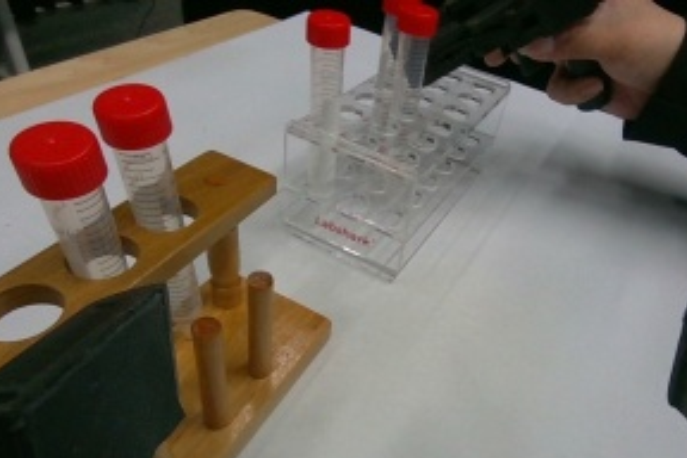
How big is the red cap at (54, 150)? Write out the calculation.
Real size ~ 2.0 cm
Edges: (45, 124), (70, 197)
Size in the image = sqrt((70 - 45)**2 + (197 - 124)**2) = 77 px
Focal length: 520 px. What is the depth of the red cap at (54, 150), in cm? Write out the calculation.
Depth = focal length * real size / size in the image = 520 * 2.0 / 77 = 13.5 cm
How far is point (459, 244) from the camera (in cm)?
34.1
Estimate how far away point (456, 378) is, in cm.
26.2
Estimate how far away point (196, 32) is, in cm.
58.3
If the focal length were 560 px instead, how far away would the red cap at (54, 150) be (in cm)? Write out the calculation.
Depth = focal length * real size / size in the image = 560 * 2.0 / 77 = 14.5 cm
